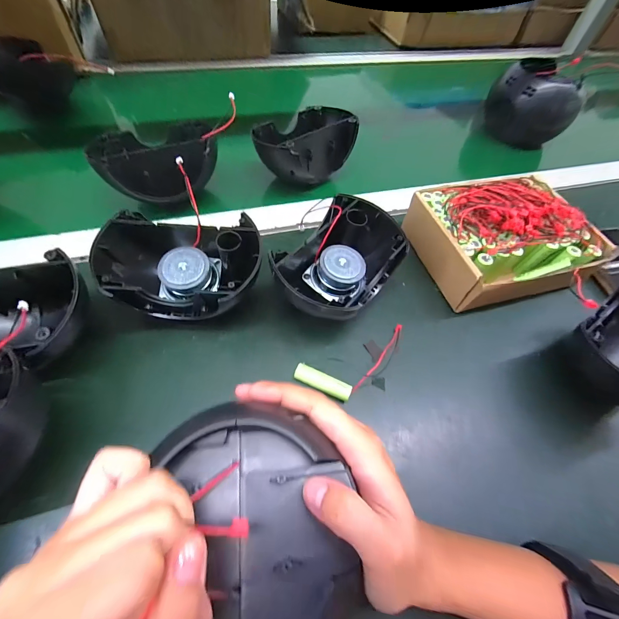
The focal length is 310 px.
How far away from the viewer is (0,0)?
1.511ft

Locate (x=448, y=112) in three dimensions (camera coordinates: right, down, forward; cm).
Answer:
(32.9, -46.6, 72.4)

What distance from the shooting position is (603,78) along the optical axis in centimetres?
91.5

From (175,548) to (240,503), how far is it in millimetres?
50

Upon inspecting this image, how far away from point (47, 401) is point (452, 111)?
0.900 metres

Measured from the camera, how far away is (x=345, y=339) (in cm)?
29.7

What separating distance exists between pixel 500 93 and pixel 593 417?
1.566ft

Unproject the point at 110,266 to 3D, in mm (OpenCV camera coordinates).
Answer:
(-173, -38, 266)

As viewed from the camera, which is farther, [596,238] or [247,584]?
[596,238]

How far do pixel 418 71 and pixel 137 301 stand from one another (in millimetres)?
819

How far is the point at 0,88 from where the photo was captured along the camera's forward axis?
17.36 inches

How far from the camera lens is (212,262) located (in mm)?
297

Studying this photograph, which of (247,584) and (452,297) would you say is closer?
(247,584)

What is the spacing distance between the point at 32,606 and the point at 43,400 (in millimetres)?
175

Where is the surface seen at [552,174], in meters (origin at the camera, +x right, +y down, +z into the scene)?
(0.386, -0.213, 0.486)

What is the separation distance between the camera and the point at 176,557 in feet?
0.369

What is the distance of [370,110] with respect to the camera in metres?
0.798

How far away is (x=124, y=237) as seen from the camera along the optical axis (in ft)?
0.915

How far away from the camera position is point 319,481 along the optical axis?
0.154m

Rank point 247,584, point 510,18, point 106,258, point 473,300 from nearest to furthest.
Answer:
point 247,584, point 106,258, point 473,300, point 510,18

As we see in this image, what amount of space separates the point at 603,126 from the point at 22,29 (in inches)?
59.30

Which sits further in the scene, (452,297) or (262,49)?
(262,49)

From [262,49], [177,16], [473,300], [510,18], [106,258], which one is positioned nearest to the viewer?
[106,258]
